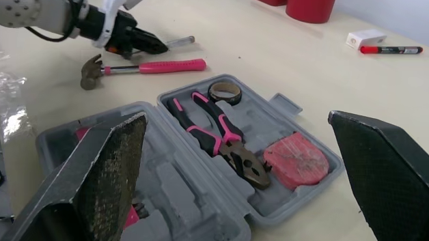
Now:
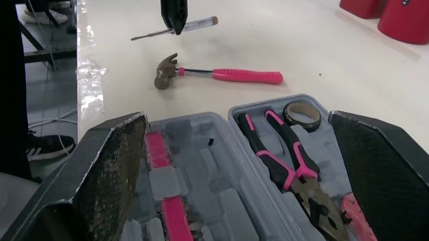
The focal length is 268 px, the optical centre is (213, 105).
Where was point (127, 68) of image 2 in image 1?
[51, 75]
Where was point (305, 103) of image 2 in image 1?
[227, 81]
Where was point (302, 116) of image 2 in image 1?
[226, 93]
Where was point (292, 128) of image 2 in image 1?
[216, 103]
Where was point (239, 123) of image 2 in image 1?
[168, 107]
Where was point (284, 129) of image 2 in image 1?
[210, 105]
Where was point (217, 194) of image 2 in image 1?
[154, 170]
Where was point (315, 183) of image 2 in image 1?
[240, 144]
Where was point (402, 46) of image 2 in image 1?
[306, 26]
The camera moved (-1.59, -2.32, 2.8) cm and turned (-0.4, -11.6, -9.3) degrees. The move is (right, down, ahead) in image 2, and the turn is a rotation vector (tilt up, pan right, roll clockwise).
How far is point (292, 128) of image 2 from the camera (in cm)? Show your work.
Same point in image 1: (216, 103)
Lens distortion: small
Corrected for the turn = (216, 103) rotated by (0.4, 11.6, 9.3) degrees = (271, 106)
Shift in y = 106 − 128 = -22 px
Pixels from centre = 106 − 105 = 1 px
Depth = (focal length × move down − pixels from centre × move ahead) ÷ shift = (268 × (-2.32) − 1 × 2.8) ÷ (-22) = (-621.76 − 2.8) ÷ (-22) = -624.56 ÷ (-22) = 28.4 cm
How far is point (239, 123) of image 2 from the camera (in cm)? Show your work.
Same point in image 1: (168, 107)
Lens distortion: small
Corrected for the turn = (168, 107) rotated by (0.4, 11.6, 9.3) degrees = (223, 102)
Shift in y = 102 − 123 = -21 px
Pixels from centre = 102 − 105 = -3 px
Depth = (focal length × move down − pixels from centre × move ahead) ÷ shift = (268 × (-2.32) − (-3) × 2.8) ÷ (-21) = (-621.76 − (-8.4)) ÷ (-21) = -613.36 ÷ (-21) = 29.2 cm
